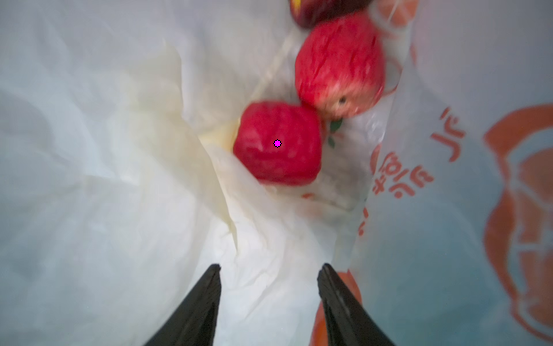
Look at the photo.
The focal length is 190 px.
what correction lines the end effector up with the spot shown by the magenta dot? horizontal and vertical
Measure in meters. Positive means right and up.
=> (+0.004, +0.042)
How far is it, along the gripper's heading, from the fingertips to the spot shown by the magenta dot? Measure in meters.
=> 0.066
